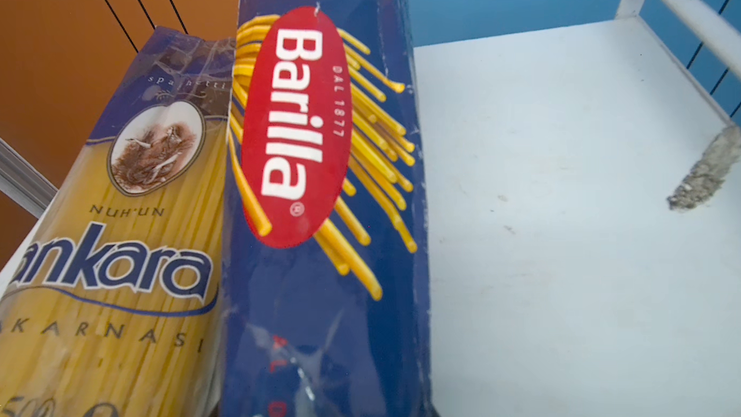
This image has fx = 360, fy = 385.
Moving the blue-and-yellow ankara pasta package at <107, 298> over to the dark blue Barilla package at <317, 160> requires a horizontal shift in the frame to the right.
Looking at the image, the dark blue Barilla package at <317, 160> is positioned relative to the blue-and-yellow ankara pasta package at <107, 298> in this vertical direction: up.
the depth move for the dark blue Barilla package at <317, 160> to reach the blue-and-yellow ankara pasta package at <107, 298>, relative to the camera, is farther
